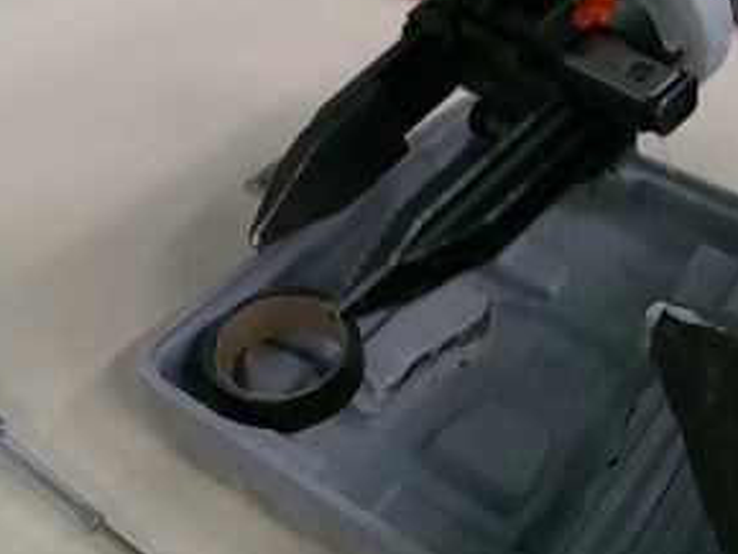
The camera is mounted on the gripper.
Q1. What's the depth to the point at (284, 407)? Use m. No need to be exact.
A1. ~0.26 meters

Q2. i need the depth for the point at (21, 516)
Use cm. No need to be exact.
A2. ~24 centimeters

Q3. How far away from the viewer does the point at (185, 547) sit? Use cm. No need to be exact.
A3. ~24 centimeters

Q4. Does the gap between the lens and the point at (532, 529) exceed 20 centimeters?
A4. yes

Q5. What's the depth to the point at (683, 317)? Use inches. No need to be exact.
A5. ~4 inches

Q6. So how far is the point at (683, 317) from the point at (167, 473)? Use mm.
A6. ~181 millimeters

